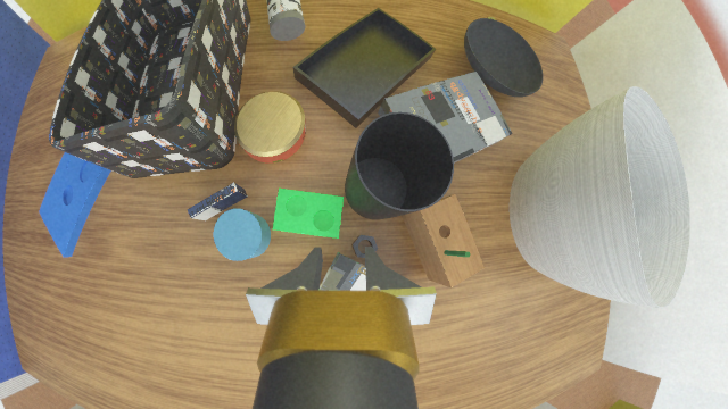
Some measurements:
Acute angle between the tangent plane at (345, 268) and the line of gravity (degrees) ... 57°
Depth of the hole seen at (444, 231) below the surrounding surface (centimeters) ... 0.8 centimeters
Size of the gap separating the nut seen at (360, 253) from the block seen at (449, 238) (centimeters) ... 4.5 centimeters
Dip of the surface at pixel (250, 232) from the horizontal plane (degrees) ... 0°
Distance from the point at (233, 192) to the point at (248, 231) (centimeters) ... 4.6 centimeters
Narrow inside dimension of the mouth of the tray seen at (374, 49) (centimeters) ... 10.5 centimeters
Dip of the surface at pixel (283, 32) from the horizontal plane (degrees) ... 90°
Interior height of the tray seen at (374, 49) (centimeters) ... 2.3 centimeters
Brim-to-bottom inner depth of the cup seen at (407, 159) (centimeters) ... 11.8 centimeters
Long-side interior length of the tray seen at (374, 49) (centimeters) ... 16.7 centimeters
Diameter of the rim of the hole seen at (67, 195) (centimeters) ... 3.2 centimeters
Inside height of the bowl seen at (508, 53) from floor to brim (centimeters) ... 4.7 centimeters
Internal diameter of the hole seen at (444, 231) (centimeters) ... 1.3 centimeters
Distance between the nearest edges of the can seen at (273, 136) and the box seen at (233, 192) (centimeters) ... 3.8 centimeters
